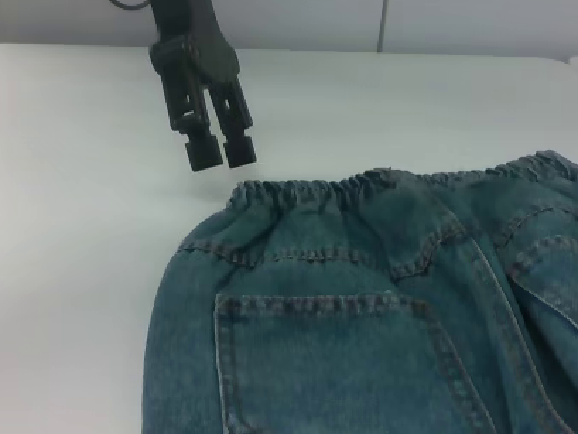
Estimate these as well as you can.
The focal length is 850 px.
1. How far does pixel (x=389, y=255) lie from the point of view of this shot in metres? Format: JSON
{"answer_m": 0.497}
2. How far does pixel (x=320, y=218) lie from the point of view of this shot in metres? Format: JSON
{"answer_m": 0.517}
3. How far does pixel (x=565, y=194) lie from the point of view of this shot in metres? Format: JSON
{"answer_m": 0.548}
